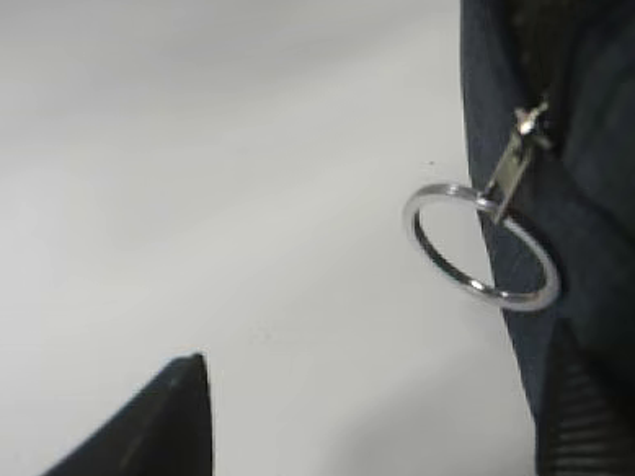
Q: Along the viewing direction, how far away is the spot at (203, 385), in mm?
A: roughly 112 millimetres
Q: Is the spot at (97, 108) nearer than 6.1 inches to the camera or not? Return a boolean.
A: false
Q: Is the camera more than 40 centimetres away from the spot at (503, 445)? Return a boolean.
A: false
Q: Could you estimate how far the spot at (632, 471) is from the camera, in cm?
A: roughly 8.4 centimetres
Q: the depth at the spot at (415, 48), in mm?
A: roughly 274 millimetres
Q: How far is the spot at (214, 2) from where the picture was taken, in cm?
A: roughly 30.6 centimetres
